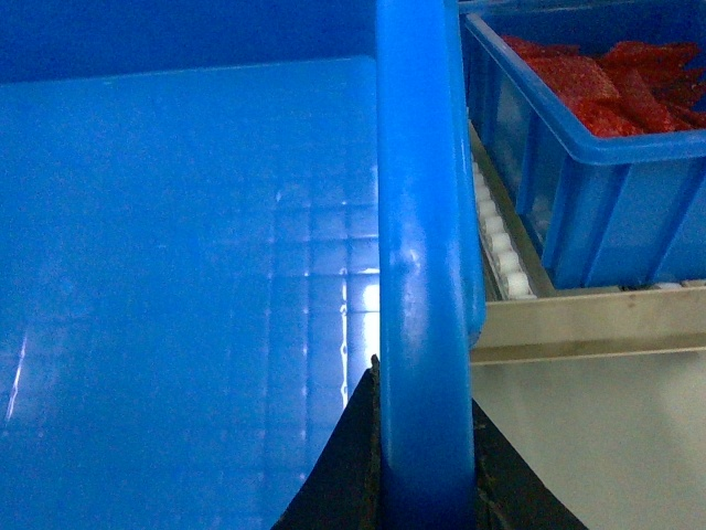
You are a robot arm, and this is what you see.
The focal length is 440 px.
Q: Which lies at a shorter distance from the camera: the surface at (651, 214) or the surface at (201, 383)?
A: Pretty sure it's the surface at (201, 383).
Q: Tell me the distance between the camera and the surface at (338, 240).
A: It's roughly 25.4 centimetres from the lens.
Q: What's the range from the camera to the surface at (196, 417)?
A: 23.1 centimetres, roughly.
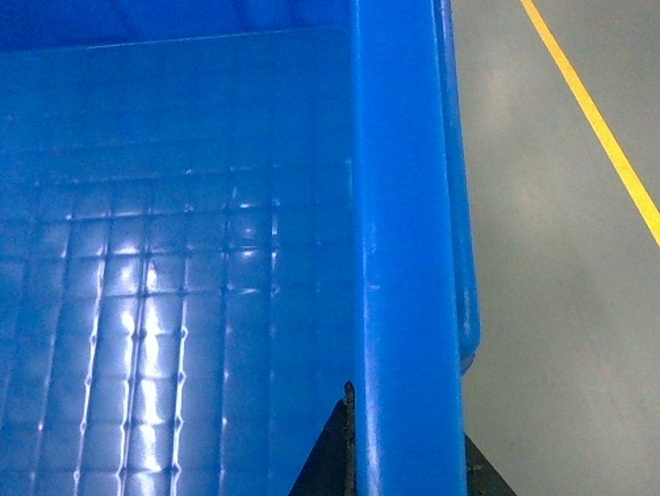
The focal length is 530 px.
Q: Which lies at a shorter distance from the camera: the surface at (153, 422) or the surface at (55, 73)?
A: Pretty sure it's the surface at (153, 422).
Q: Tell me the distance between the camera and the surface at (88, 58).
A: It's roughly 30.5 centimetres from the lens.
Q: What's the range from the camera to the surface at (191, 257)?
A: 26.1 centimetres, roughly.
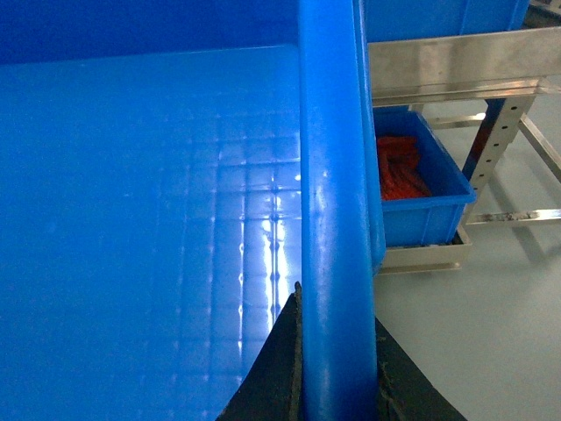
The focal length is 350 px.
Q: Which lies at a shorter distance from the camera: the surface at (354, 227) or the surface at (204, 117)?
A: Pretty sure it's the surface at (354, 227).
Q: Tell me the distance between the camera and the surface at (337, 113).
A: It's roughly 9.0 centimetres from the lens.
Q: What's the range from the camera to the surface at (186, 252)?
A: 24.7 centimetres, roughly.
